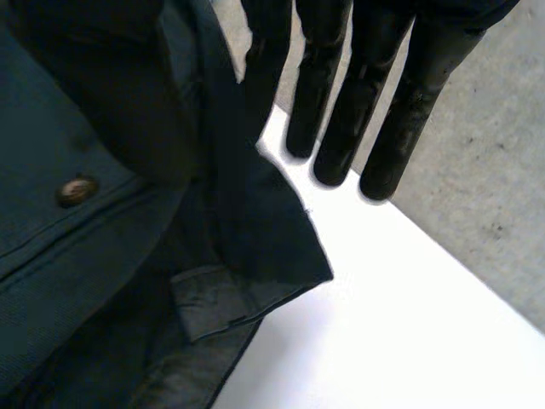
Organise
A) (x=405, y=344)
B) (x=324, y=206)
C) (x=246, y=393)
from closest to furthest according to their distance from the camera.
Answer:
(x=246, y=393) < (x=405, y=344) < (x=324, y=206)

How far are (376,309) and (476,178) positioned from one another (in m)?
0.262

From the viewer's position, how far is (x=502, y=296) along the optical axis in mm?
490

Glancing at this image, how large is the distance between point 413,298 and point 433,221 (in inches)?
6.53

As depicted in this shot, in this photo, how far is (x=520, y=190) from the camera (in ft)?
1.515

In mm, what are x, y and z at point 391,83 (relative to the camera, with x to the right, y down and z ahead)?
(204, -197, 558)

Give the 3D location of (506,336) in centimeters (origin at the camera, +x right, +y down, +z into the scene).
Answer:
(31.2, 17.7, 43.8)

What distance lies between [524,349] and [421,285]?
0.482 ft

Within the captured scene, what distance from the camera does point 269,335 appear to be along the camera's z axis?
0.329 m

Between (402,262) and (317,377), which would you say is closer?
(317,377)

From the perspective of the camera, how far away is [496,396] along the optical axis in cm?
36.4

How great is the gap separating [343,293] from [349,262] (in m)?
0.052

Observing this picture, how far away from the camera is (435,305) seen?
43.5 cm

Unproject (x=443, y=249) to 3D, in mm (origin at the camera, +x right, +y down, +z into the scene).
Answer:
(277, 76, 531)

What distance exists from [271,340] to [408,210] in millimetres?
357

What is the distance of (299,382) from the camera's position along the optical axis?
30.6 centimetres

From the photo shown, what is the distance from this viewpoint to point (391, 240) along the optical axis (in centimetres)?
50.0

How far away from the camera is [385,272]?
44.7cm

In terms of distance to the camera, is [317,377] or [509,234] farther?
[509,234]

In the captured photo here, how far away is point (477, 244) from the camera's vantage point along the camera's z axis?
1.653 feet

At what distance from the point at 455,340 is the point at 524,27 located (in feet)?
1.362

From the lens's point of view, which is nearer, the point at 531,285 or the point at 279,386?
the point at 279,386

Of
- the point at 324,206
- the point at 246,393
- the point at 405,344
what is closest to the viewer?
the point at 246,393
